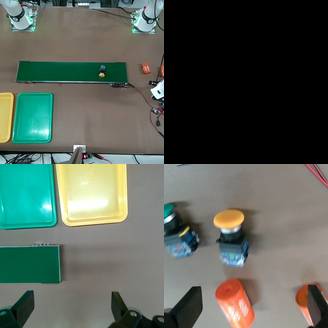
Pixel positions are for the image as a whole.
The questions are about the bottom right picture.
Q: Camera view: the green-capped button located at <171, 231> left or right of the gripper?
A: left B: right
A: A
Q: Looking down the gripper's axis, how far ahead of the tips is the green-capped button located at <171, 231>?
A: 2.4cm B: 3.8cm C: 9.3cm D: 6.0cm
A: C
